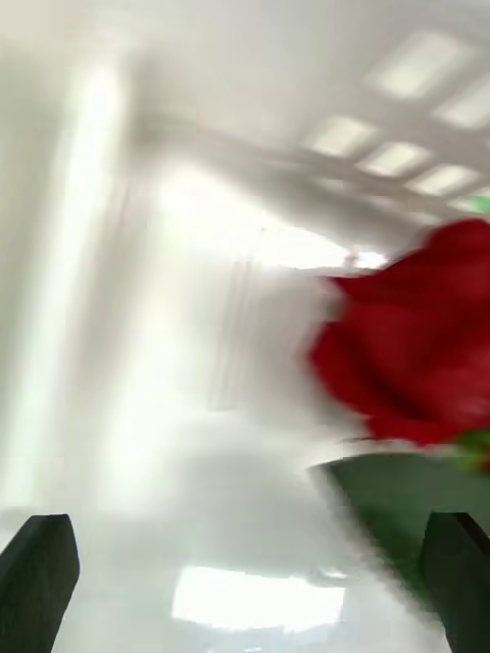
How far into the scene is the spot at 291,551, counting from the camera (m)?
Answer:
0.178
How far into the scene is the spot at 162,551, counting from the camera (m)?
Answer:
0.162
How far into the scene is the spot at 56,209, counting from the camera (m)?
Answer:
0.144
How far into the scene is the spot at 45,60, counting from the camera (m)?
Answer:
0.142
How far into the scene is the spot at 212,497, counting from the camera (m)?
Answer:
0.167
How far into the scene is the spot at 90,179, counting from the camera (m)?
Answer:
0.147
